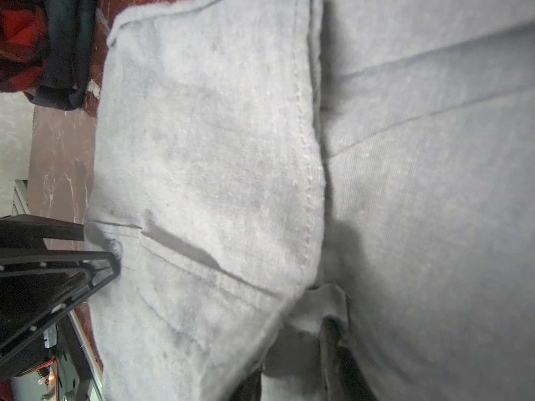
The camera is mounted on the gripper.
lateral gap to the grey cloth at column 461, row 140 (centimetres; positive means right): +4.9
